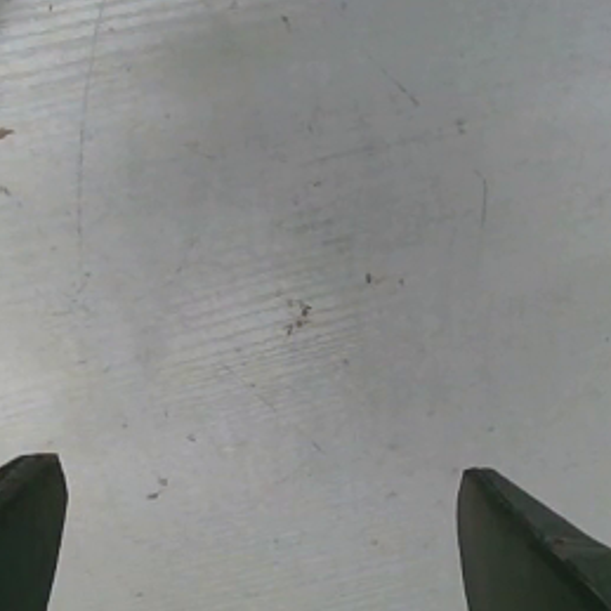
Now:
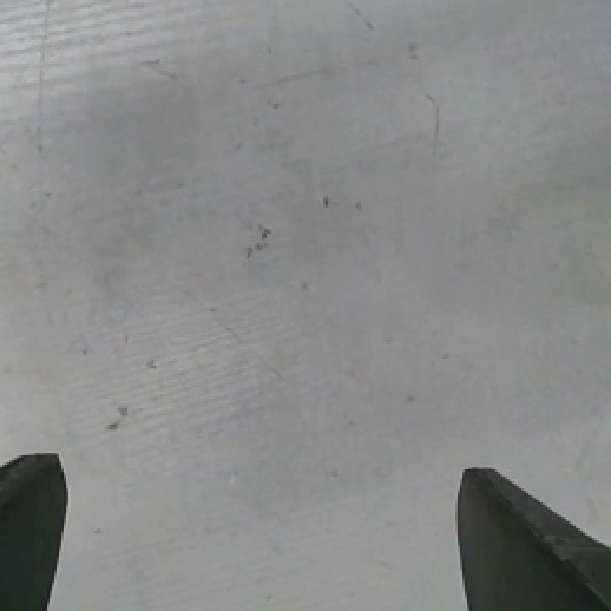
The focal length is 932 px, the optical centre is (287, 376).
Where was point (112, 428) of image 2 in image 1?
[152, 497]
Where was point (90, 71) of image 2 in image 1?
[129, 154]
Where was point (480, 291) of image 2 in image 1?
[527, 365]
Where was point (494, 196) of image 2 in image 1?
[544, 271]
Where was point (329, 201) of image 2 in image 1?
[371, 278]
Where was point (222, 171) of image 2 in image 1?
[263, 249]
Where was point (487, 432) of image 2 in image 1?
hidden
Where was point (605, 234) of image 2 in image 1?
out of view
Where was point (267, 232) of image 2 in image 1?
[308, 309]
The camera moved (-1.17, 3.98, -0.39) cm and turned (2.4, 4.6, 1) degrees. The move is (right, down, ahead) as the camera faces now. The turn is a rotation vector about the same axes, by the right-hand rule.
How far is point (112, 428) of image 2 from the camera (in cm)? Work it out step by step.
In image 1: (152, 497)
Lens distortion: small
With the camera's turn undone = (152, 497) rotated by (-2.4, -4.6, -1) degrees = (76, 542)
Disparity in y = 542 - 428 = 114 px
Pixels from centre = 542 - 376 = 166 px
Depth = (focal length * move down - pixels from centre * move ahead) / disparity = (932 * 3.98 - 166 * (-0.39)) / 114 = (3709.36 - (-64.74)) / 114 = 3774.1 / 114 = 33.1 cm
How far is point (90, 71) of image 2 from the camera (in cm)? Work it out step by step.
In image 1: (129, 154)
Lens distortion: small
With the camera's turn undone = (129, 154) rotated by (-2.4, -4.6, -1) degrees = (49, 195)
Disparity in y = 195 - 71 = 124 px
Pixels from centre = 195 - 376 = -181 px
Depth = (focal length * move down - pixels from centre * move ahead) / disparity = (932 * 3.98 - (-181) * (-0.39)) / 124 = (3709.36 - 70.59) / 124 = 3638.77 / 124 = 29.3 cm
